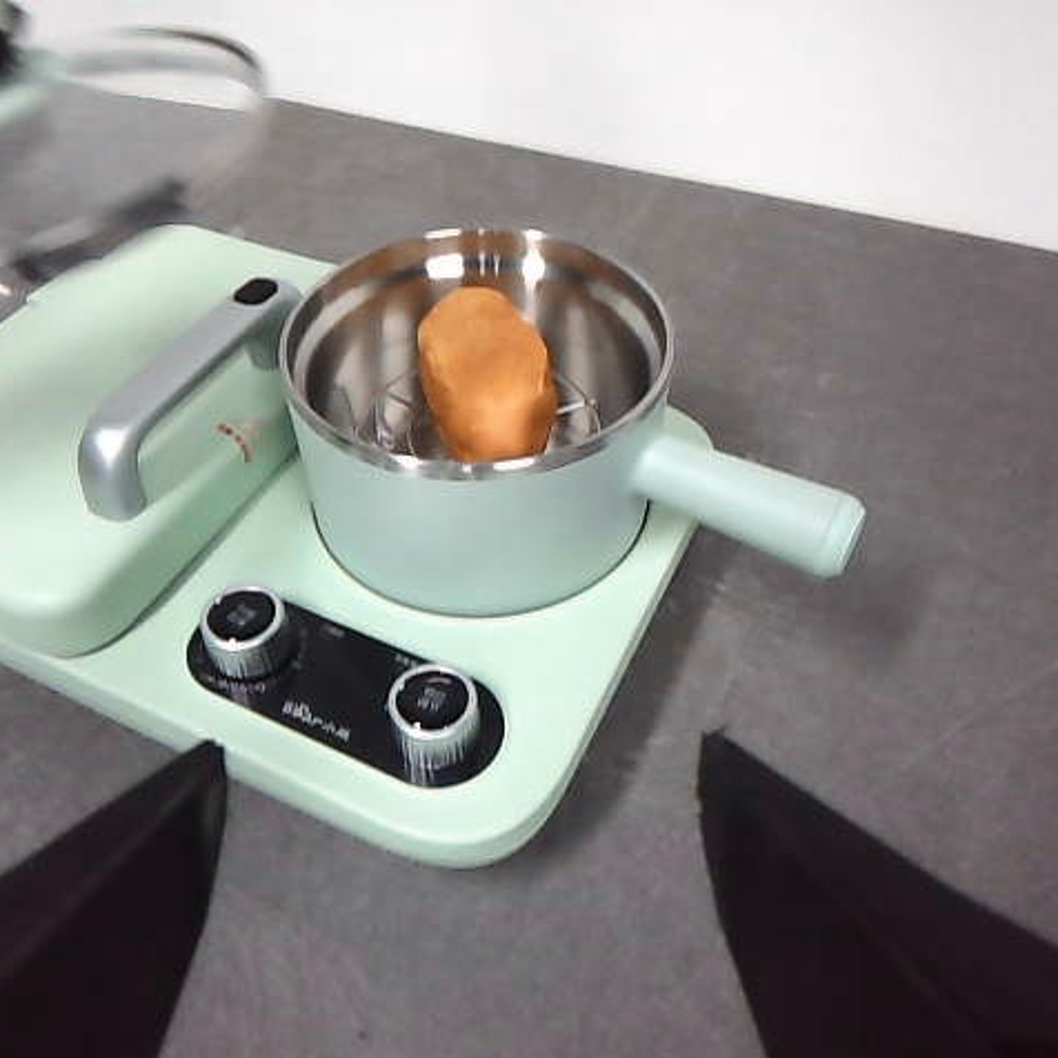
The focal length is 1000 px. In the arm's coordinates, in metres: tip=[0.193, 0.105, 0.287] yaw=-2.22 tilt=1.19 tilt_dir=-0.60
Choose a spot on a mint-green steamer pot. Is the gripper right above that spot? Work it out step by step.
Mint-green steamer pot: at (474, 525)
Spot straight below the gripper: below the picture
Error right in the picture ≈ -0.008 m
Error up in the picture ≈ 0.201 m
Picture right, in the arm's axes = (cos(yaw), sin(yaw)) = (cos(-2.22), sin(-2.22)) = (-0.605, -0.797)
Picture up, in the arm's axes = (-sin(yaw), cos(yaw)) = (0.797, -0.605)
Move = error right · picture right + error up · picture up = -0.008 · (-0.605, -0.797) + 0.201 · (0.797, -0.605) = (0.165, -0.115) m
Target = tip + move = (0.193, 0.105) + (0.165, -0.115) = (0.358, -0.010) m
Length of the move = √(0.165² + (-0.115)²) = 0.201 m
Lined up (within 0.02 m)? 0.201 ≥ 0.02, so no
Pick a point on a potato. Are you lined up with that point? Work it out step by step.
Potato: at (485, 372)
Spot straight below the gripper: below the picture
Error right in the picture ≈ -0.002 m
Error up in the picture ≈ 0.257 m
Picture right, in the arm's axes = (cos(yaw), sin(yaw)) = (cos(-2.22), sin(-2.22)) = (-0.605, -0.797)
Picture up, in the arm's axes = (-sin(yaw), cos(yaw)) = (0.797, -0.605)
Move = error right · picture right + error up · picture up = -0.002 · (-0.605, -0.797) + 0.257 · (0.797, -0.605) = (0.206, -0.154) m
Target = tip + move = (0.193, 0.105) + (0.206, -0.154) = (0.399, -0.049) m
Length of the move = √(0.206² + (-0.154)²) = 0.257 m
Lined up (within 0.02 m)? 0.257 ≥ 0.02, so no
